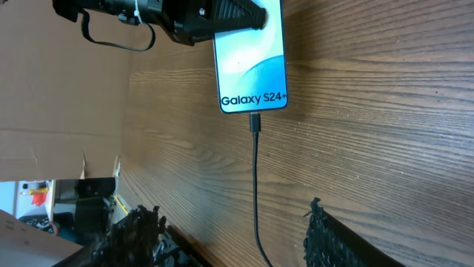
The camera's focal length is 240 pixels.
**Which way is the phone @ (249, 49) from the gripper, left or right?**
Right.

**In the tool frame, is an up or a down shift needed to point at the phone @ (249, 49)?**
Up.

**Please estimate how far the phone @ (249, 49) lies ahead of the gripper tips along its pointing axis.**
19.5cm.

